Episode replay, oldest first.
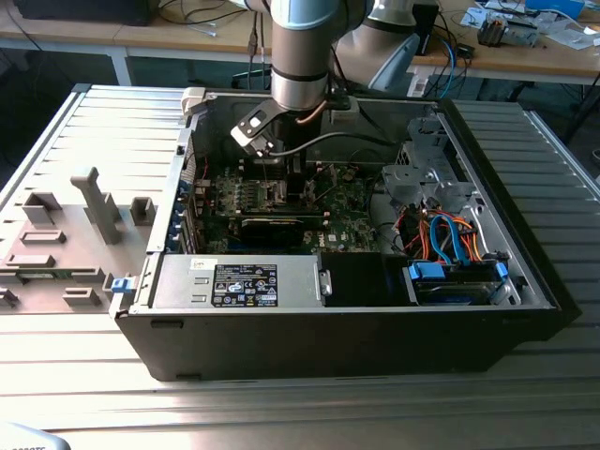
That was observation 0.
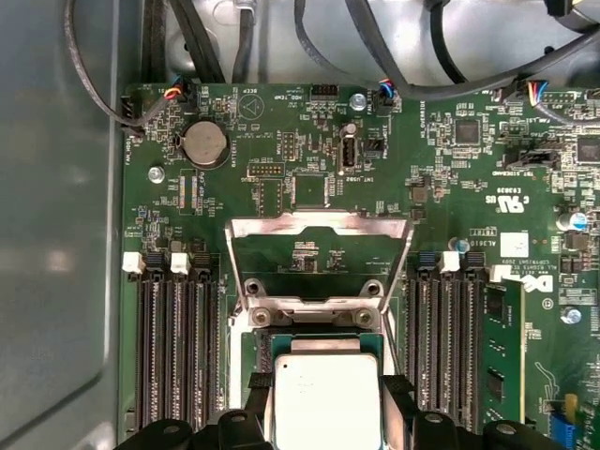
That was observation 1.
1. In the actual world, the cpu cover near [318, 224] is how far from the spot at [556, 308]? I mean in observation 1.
~13.1 cm
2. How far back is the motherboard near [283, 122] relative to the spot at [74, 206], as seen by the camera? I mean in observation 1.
3.1 cm, approximately.
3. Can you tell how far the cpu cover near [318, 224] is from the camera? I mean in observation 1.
Roughly 11.9 cm.
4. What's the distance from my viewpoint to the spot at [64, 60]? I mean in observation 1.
Close to 13.5 cm.
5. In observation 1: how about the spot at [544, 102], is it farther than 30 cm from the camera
No
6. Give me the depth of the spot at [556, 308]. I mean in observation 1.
That's 17.2 cm.
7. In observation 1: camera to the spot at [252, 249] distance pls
Estimated at 17.3 cm.
